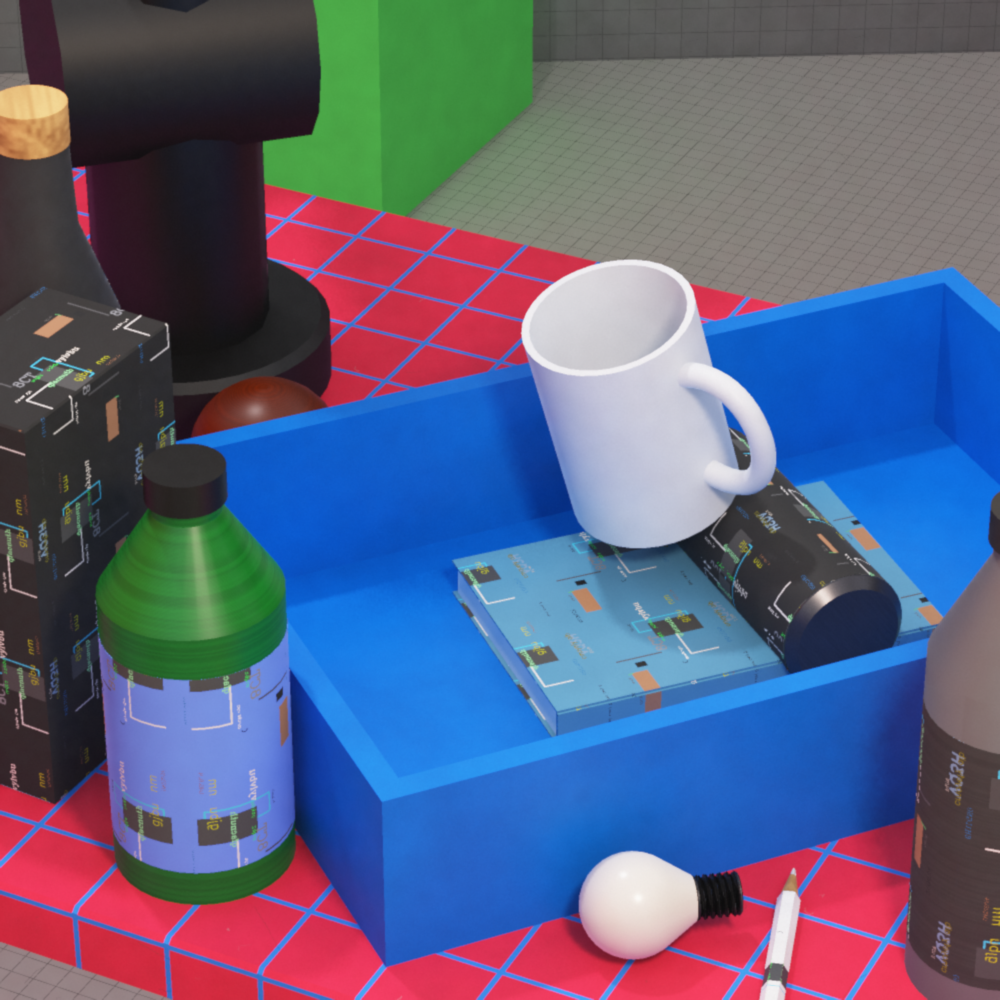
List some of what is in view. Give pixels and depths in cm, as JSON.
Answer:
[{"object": "bottle", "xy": [196, 692], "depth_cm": 130.5}, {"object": "box", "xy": [67, 516], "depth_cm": 135.9}]

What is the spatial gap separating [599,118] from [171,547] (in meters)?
2.63

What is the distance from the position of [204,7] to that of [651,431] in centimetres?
27.7

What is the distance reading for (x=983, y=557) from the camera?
1549 mm

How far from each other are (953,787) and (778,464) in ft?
1.24

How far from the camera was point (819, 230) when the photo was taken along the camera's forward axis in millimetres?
3666

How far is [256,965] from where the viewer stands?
52.22 inches

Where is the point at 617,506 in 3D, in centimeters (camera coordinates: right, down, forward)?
(4.7, 0.3, 147.3)

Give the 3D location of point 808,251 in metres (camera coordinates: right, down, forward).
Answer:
(0.306, -0.247, 3.629)

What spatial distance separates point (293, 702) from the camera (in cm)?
136.0

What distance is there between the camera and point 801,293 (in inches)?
140.01

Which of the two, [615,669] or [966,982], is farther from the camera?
[615,669]

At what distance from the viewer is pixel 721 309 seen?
68.41 inches

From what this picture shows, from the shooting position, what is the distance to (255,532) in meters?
1.52

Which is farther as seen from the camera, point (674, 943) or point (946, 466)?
point (946, 466)

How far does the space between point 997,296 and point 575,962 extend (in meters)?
2.30

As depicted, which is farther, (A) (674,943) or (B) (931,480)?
(B) (931,480)

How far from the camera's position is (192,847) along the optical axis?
134.1 centimetres
